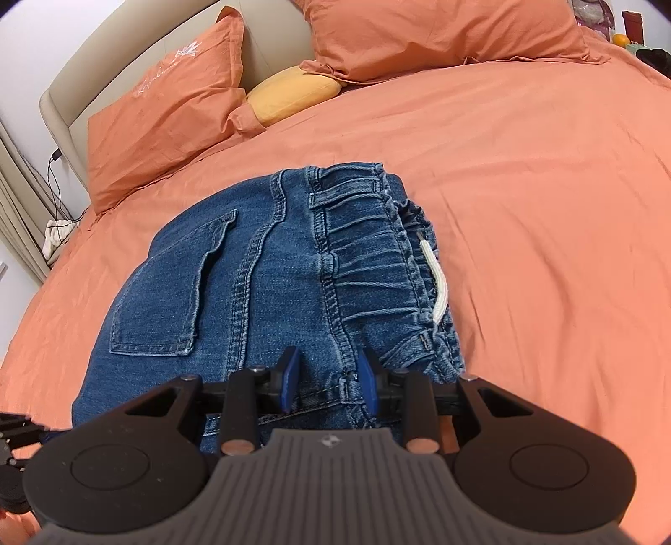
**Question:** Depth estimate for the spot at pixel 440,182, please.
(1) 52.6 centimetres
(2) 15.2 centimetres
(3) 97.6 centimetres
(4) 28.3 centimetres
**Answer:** 4

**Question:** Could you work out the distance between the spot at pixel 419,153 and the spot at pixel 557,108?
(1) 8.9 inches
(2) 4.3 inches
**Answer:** 1

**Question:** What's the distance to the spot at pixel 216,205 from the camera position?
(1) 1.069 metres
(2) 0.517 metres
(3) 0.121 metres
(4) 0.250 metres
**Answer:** 4

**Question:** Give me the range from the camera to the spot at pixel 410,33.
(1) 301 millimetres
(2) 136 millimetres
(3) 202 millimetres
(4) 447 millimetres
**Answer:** 4

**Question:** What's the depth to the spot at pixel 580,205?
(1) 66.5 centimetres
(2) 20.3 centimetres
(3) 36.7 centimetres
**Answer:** 2

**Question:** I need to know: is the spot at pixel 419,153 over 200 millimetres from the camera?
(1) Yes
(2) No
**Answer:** 1

